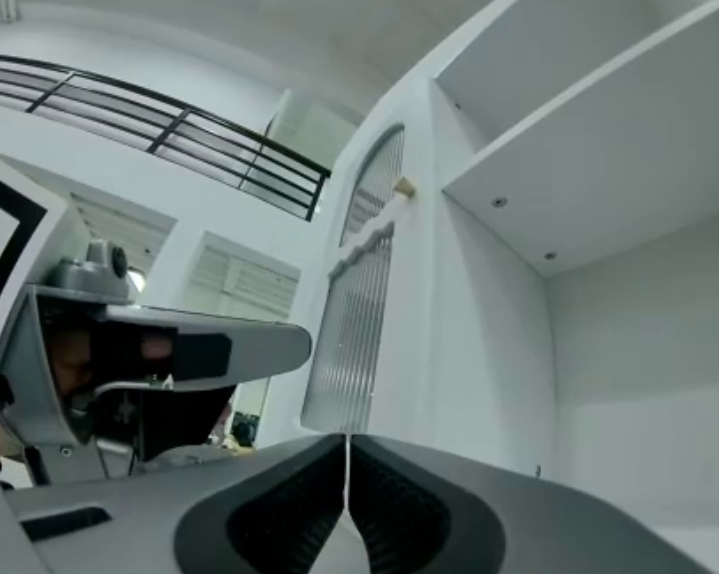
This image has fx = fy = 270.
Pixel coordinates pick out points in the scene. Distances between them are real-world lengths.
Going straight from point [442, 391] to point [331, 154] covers 3.79 metres.
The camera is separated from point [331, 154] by 3.45 metres.
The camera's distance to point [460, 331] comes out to 0.22 metres.
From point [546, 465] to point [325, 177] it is 2.94 metres.
